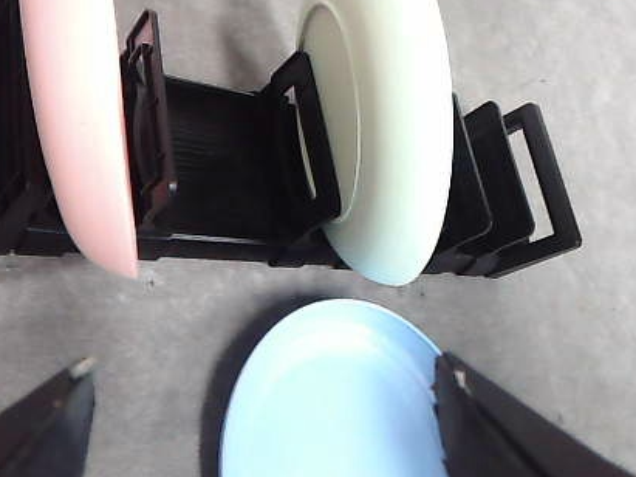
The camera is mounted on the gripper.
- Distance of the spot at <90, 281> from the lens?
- 0.362 m.
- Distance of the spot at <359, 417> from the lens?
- 0.437 m.
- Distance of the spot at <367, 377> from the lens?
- 0.452 m.
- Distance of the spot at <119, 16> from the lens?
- 0.437 m.
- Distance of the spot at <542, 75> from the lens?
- 0.752 m.
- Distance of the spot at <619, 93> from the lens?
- 0.852 m.
